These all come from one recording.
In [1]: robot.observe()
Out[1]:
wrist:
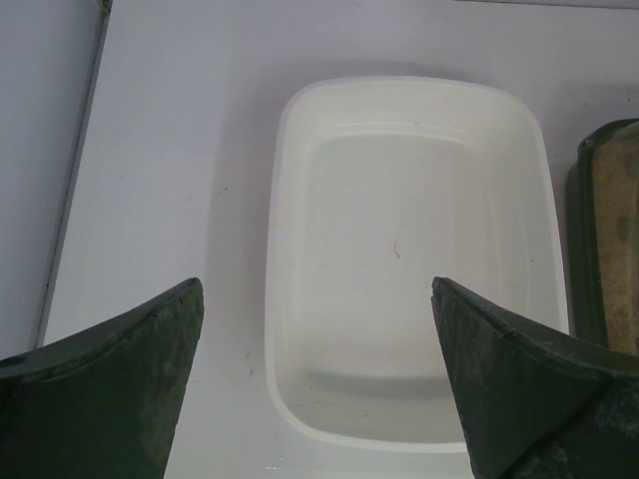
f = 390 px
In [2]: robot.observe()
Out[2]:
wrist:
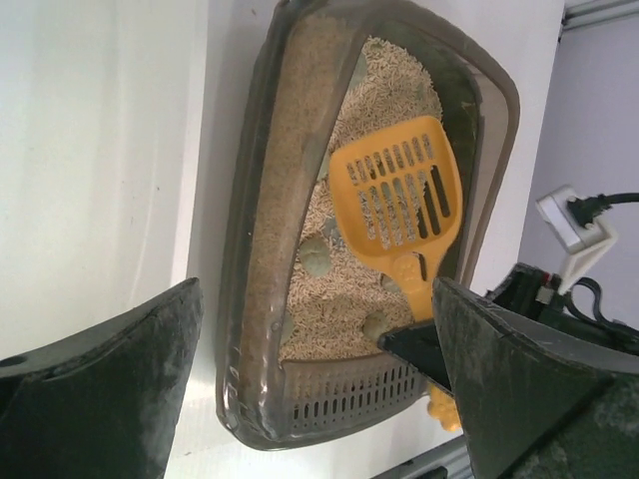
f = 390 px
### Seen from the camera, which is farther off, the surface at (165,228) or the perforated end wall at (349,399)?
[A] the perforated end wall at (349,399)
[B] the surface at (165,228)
A

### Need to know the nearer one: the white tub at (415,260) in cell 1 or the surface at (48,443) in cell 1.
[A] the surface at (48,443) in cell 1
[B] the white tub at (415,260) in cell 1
A

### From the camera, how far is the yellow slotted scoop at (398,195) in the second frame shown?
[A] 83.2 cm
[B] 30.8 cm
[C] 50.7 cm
B

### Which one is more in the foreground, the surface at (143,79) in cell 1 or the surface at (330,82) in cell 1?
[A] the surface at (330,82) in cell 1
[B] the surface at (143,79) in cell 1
A

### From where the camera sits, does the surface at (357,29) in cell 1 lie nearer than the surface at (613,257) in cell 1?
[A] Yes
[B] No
B

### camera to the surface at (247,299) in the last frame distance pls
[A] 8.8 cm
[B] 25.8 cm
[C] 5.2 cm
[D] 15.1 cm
B

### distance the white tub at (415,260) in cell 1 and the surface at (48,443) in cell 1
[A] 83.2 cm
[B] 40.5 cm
B

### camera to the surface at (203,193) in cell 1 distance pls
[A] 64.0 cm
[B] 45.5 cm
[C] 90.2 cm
B

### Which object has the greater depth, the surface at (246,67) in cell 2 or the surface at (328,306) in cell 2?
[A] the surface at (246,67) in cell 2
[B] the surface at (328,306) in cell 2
B

